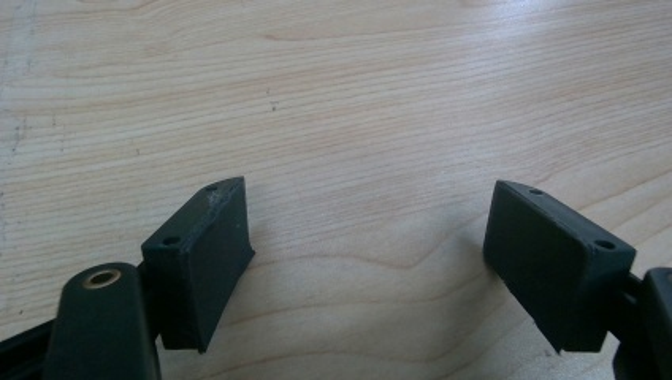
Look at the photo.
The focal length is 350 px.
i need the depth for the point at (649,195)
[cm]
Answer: about 11 cm
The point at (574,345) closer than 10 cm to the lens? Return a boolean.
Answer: true
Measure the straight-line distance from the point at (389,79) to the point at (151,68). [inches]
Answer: about 4 in
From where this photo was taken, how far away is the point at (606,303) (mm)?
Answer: about 64 mm
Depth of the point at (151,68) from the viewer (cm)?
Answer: about 14 cm
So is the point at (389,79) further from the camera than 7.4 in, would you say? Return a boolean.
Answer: false
